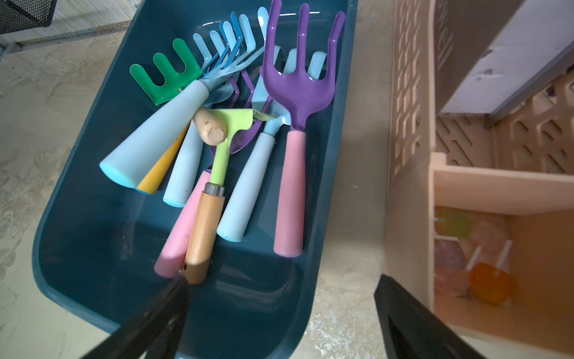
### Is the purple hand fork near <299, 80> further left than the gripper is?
No.

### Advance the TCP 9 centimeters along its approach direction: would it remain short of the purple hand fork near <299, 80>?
Yes.

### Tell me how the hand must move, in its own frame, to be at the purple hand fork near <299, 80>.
1.4 centimeters to the right, then 7.9 centimeters up, then 15.8 centimeters forward.

